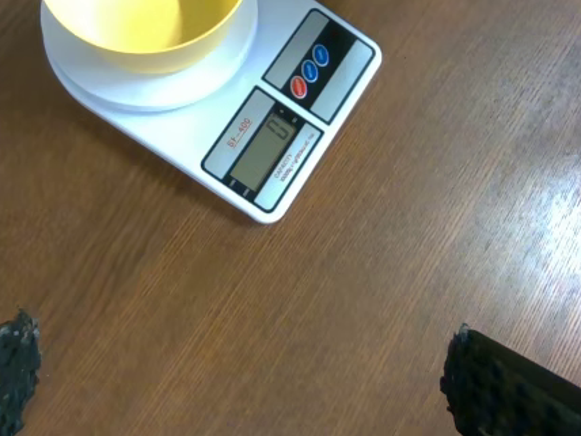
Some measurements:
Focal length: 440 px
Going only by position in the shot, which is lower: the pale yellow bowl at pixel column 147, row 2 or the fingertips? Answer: In the shot, the fingertips appear lower than the pale yellow bowl at pixel column 147, row 2.
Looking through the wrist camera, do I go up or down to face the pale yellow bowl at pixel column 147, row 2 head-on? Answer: Head up to aim at the pale yellow bowl at pixel column 147, row 2.
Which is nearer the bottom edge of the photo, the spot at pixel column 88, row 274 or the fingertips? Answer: The fingertips are closer to the bottom edge than the spot at pixel column 88, row 274.
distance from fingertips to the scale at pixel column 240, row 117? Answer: The gap is 0.211 m.
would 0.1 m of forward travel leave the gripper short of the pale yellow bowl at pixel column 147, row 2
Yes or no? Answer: Yes
